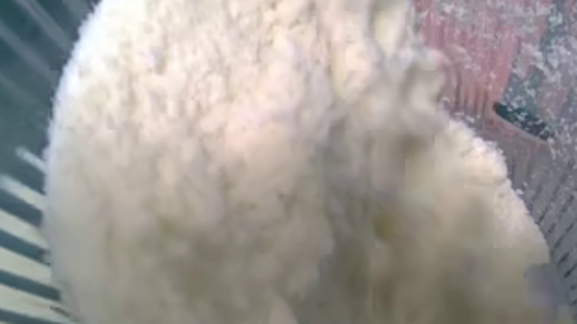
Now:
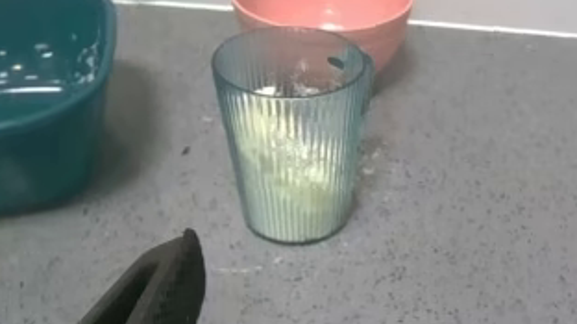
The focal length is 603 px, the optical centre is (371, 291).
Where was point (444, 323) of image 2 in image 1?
out of view
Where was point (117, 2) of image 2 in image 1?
out of view
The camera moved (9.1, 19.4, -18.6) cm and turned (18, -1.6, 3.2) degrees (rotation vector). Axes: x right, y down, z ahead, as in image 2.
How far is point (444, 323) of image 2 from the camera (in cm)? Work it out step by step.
Match in image 1: out of view, so can't triangulate
Depth by eye ≈ 34.7 cm
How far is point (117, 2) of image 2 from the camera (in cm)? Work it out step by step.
Match in image 1: out of view, so can't triangulate
Depth by eye ≈ 60.6 cm
